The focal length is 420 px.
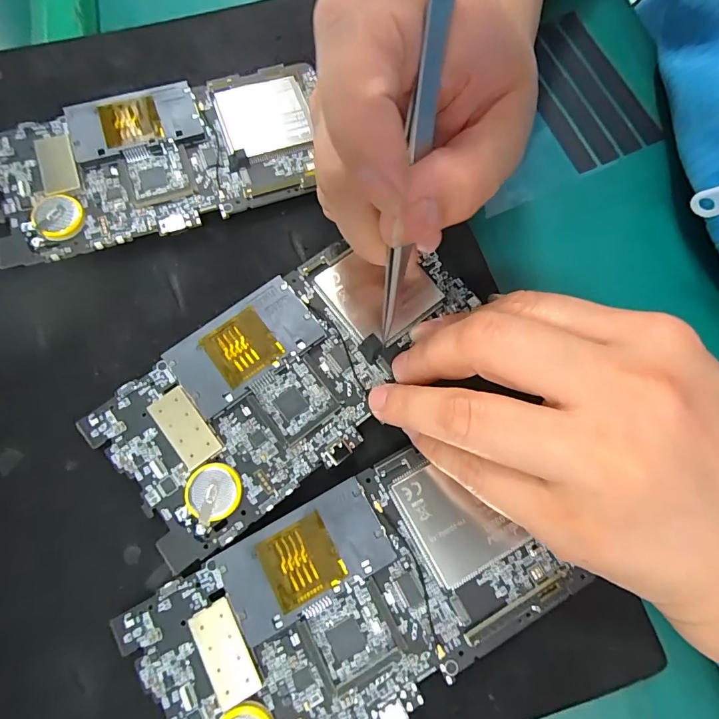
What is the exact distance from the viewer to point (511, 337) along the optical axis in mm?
119

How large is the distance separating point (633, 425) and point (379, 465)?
0.086 meters

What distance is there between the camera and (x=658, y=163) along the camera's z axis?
203 mm

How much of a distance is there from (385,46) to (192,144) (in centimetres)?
13.8

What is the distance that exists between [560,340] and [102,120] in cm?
21.3

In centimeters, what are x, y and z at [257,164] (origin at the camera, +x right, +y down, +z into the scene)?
(-4.7, -9.1, 19.5)

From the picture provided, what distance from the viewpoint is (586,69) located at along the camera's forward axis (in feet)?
0.723

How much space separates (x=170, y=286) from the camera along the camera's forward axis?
184mm

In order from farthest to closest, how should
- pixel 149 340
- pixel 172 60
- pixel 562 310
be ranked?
pixel 172 60, pixel 149 340, pixel 562 310

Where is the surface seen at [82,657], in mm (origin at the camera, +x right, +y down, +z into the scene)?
(-94, 101, 142)

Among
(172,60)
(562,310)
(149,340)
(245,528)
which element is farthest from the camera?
(172,60)

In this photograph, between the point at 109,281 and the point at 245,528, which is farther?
the point at 109,281

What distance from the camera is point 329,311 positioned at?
0.578 ft

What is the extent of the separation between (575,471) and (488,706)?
0.324 ft

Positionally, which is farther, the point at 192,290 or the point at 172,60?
the point at 172,60

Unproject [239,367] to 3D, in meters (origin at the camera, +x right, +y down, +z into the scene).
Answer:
(-0.047, 0.003, 0.165)

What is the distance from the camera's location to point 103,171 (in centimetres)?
18.6

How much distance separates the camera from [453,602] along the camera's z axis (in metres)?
0.148

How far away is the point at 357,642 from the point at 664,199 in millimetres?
232

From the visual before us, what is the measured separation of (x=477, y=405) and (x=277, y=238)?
0.124 meters

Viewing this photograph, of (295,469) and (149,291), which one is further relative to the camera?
(149,291)

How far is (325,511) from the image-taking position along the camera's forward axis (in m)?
0.151

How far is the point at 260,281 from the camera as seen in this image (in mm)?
189
